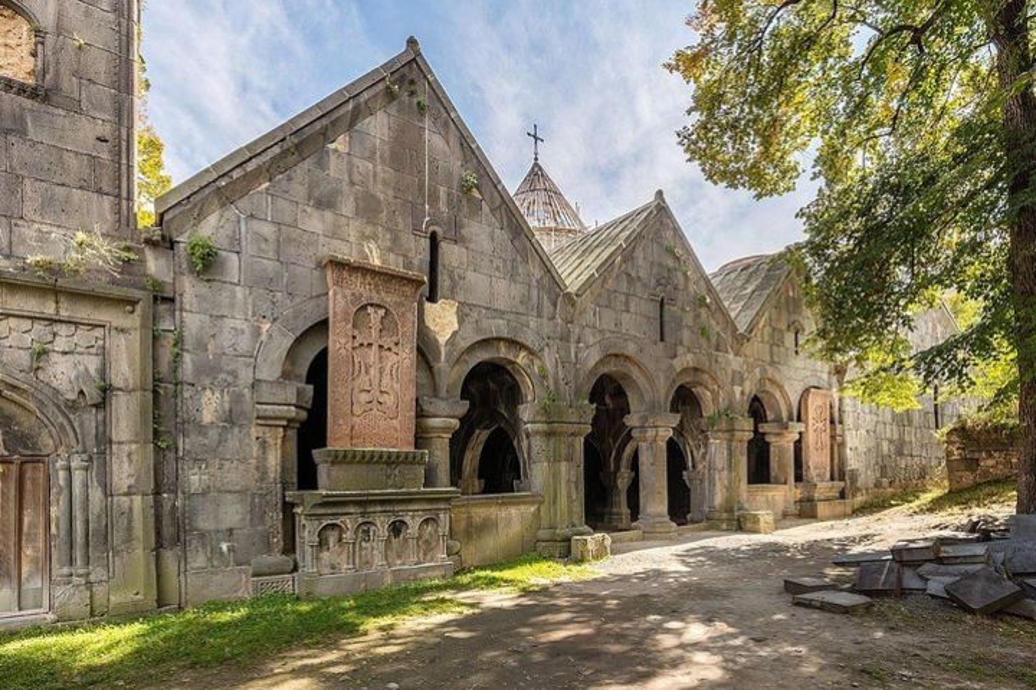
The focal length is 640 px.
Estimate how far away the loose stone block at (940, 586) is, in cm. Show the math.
Edges: (925, 592), (958, 578)
Actual size ≈ 35.5 cm
Apparent size = sqrt((958 - 925)^2 + (592 - 578)^2) = 36 px
Depth = focal length * actual size / apparent size = 640 * 35.5 / 36 = 631.1 cm
